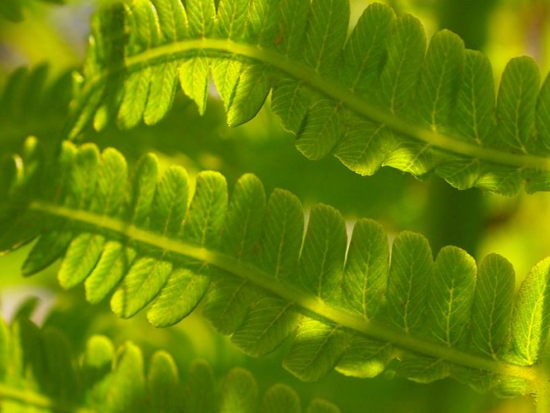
Operator: Please report the distance between the lens and the fern leaflet at 279,271.
Robot: 19.9 cm
Operator: Tell me the distance between the spot at pixel 125,231 and the fern leaflet at 279,271.
Robot: 2.2 cm
Operator: Camera distance of the spot at pixel 89,244?
Robot: 20.8 cm
Operator: Could you check if the spot at pixel 125,231 is closer to the camera than 9 cm?
Robot: no
Operator: Calculate the distance from the spot at pixel 251,290 to the spot at pixel 89,244.
Robot: 2.4 cm
